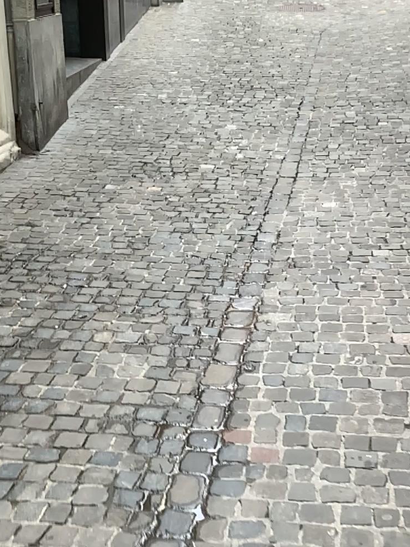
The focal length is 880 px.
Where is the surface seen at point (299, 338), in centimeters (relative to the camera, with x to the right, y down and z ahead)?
(40, 27, 369)

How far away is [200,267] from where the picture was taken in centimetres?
447

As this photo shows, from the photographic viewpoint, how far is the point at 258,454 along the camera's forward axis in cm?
285

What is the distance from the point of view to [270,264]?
451 centimetres

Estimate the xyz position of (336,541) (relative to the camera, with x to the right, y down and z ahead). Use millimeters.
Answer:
(365, 741, 2405)

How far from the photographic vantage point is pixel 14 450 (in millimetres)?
2881

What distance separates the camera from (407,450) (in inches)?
112

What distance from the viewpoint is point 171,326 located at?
383 cm

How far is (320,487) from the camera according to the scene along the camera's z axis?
2.66 metres

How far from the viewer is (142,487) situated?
8.80ft

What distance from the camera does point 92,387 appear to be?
329cm
